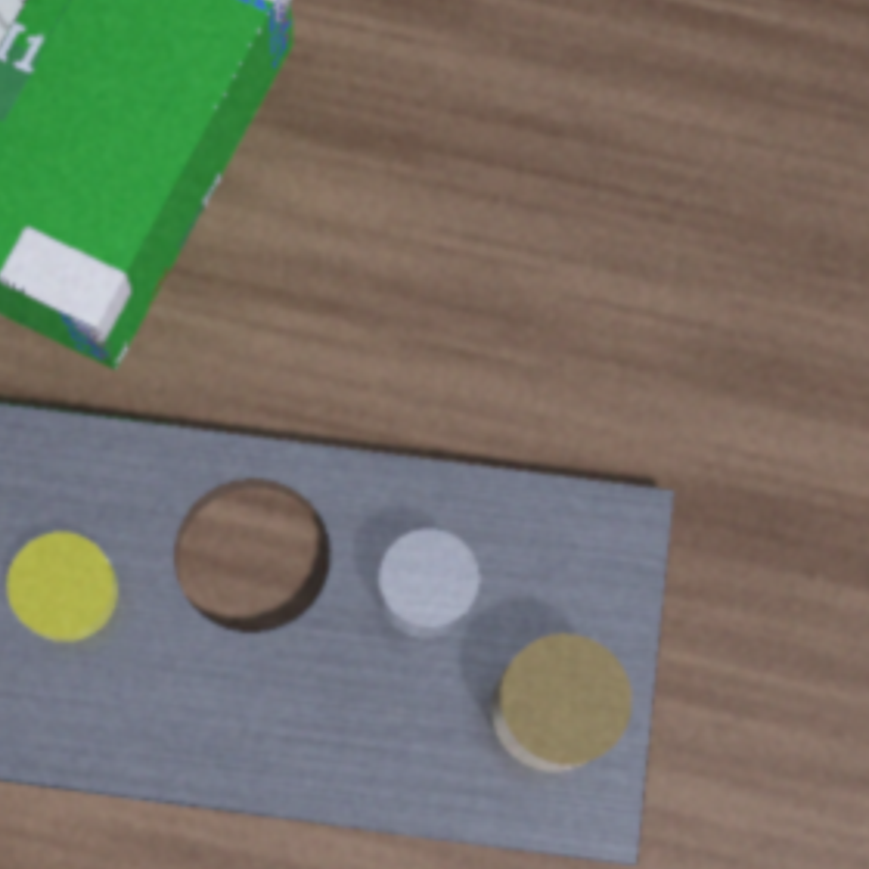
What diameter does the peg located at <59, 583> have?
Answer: 0.8 inches.
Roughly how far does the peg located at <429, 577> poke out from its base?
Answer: 0.6 inches.
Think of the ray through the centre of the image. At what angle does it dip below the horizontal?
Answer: 74 deg.
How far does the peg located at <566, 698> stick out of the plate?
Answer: 0.7 inches.
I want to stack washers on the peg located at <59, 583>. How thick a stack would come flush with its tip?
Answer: 0.3 inches.
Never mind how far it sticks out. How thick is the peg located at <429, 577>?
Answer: 0.7 inches.
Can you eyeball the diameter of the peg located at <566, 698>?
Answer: 0.9 inches.
